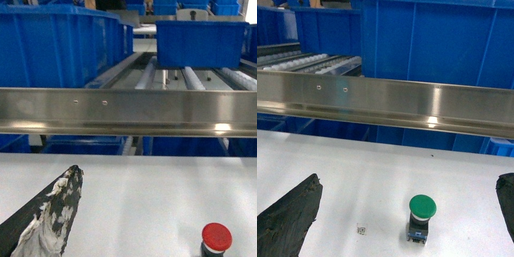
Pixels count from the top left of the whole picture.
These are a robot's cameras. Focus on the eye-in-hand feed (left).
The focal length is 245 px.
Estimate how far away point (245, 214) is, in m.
0.425
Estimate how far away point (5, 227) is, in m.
0.067
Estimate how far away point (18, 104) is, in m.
0.469
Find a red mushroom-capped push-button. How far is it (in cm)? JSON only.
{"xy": [216, 236], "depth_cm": 30.9}
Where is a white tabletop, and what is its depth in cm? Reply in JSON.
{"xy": [145, 196], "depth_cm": 46.0}
